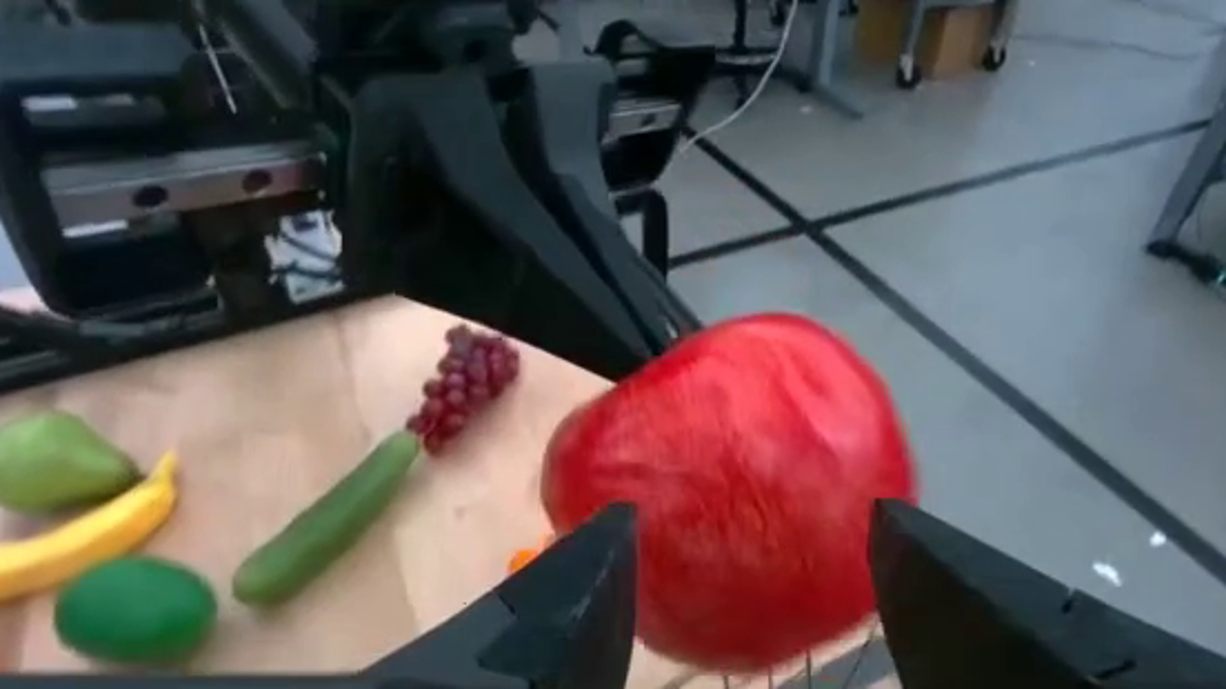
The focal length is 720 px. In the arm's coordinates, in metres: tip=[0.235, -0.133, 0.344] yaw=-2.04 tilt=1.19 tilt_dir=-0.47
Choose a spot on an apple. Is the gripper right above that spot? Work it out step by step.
Apple: pixel (731, 483)
Where the gripper would land: (738, 643)
Gap right in the image: about -0.001 m
Gap up in the image: about 0.020 m
Image right, in the arm's axes = (cos(yaw), sin(yaw)) = (cos(-2.04), sin(-2.04)) = (-0.452, -0.892)
Image up, in the arm's axes = (-sin(yaw), cos(yaw)) = (0.892, -0.452)
Move = gap right * image right + gap up * image up = -0.001 * (-0.452, -0.892) + 0.020 * (0.892, -0.452) = (0.018, -0.008) m
Goal = tip + move = (0.235, -0.133) + (0.018, -0.008) = (0.253, -0.141) m
Length of the move = sqrt(0.018^2 + (-0.008)^2) = 0.01970 m
Lined up (within 0.02 m)? 0.01970 < 0.02, so yes
